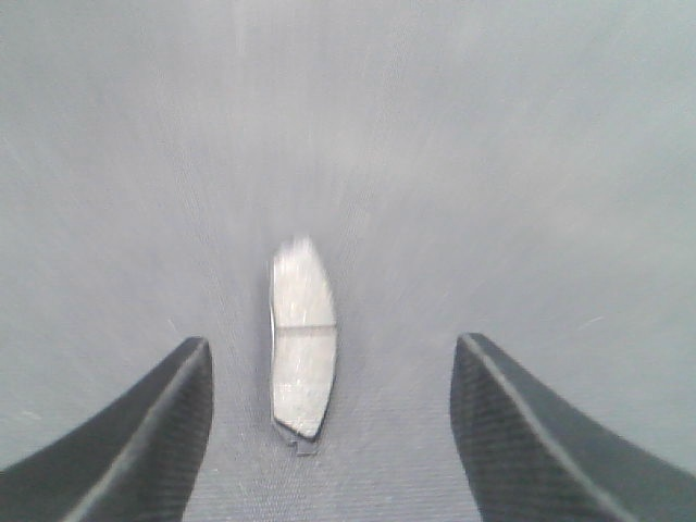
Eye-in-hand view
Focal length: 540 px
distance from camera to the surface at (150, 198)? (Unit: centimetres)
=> about 36 cm
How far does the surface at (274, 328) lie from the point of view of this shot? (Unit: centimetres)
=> about 32 cm
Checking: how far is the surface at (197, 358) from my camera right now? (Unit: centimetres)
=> about 10 cm
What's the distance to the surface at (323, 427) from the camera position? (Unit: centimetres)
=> about 30 cm
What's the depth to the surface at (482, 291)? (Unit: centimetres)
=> about 35 cm
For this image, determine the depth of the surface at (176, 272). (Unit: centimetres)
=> about 34 cm
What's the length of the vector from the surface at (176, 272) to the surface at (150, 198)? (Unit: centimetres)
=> about 6 cm
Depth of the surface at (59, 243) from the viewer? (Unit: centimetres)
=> about 34 cm
